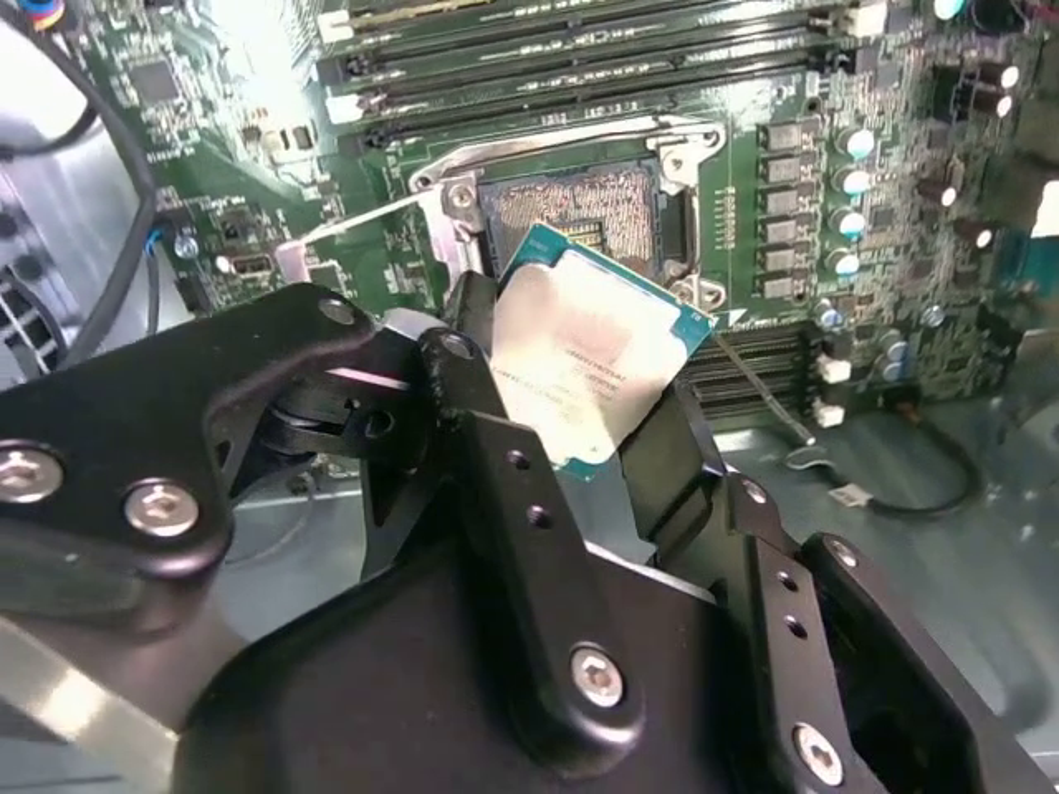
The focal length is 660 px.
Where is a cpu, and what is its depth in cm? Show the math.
Location: (586, 354)
Endpoints: (495, 304), (655, 404)
Size in the image = √((655 − 495)² + (404 − 304)²) = 189 px
Actual size ≈ 4.3 cm
Distance = focal length × actual size ÷ size in the image = 660 × 4.3 ÷ 189 = 15.0 cm
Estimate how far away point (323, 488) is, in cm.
28.6
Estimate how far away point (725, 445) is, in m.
0.275
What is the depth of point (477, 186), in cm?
21.5
